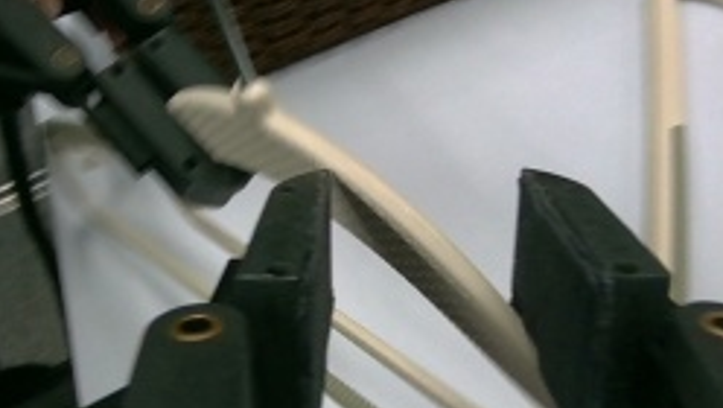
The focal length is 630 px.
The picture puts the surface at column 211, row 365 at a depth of 0.06 m.
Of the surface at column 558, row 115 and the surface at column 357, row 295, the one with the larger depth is the surface at column 558, row 115.
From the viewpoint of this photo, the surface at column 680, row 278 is 0.25 m away.
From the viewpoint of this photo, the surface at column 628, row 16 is 0.37 m away.
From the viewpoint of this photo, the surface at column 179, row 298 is 0.28 m away.
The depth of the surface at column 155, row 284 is 0.29 m.
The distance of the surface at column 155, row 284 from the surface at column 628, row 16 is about 0.30 m.
